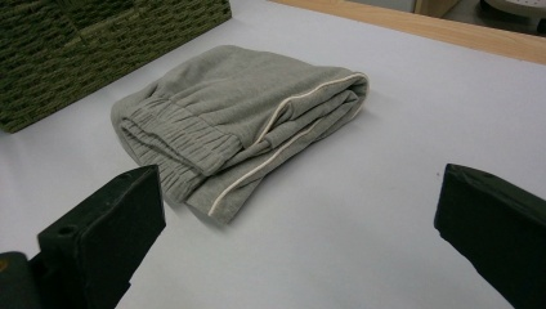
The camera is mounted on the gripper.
- nearer of point (423,250) and the garment near (237,129): point (423,250)
- nearer of point (93,223) and point (354,79): point (93,223)
- nearer of point (97,197) and point (198,144): point (97,197)
- point (322,147) distance from lens: 10.3 inches
- point (345,113) depth: 10.3 inches
